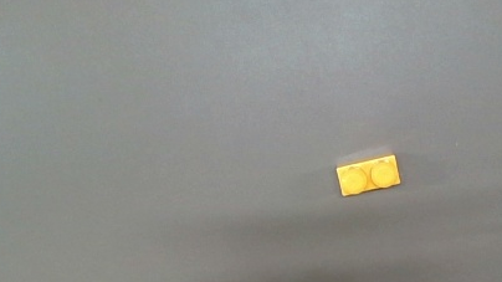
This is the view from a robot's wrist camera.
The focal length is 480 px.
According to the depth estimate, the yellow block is 19 inches from the camera.
